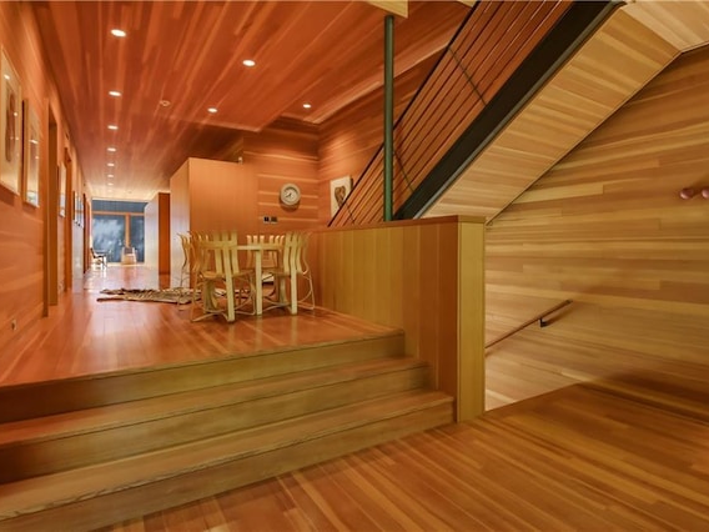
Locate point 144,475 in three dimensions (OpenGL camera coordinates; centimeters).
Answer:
(-95, -94, -189)

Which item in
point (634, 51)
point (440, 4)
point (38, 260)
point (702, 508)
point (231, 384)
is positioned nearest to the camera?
point (702, 508)

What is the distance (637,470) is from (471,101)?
3157mm

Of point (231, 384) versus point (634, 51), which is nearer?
point (231, 384)

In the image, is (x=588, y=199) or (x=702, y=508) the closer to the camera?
(x=702, y=508)

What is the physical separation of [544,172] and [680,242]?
59.4 inches

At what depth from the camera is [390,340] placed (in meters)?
3.26

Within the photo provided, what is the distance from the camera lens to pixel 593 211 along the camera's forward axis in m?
4.08

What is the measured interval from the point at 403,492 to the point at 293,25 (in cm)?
408

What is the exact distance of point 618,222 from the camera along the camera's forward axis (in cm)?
388

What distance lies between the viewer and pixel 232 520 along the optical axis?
1.81 m

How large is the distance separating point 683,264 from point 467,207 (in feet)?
6.86

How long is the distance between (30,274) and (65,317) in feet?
2.29

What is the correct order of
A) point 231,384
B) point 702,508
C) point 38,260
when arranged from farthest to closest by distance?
point 38,260 > point 231,384 > point 702,508

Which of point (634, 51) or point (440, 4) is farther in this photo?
point (440, 4)

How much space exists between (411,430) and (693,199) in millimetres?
2995

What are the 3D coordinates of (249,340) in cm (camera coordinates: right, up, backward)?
(-76, -54, -303)

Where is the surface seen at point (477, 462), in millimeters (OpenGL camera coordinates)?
(681, -1088, -2282)

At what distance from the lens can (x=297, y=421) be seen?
2.45 metres

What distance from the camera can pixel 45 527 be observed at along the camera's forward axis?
5.54ft

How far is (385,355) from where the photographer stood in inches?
127

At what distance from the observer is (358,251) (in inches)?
156

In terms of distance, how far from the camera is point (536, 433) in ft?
8.74
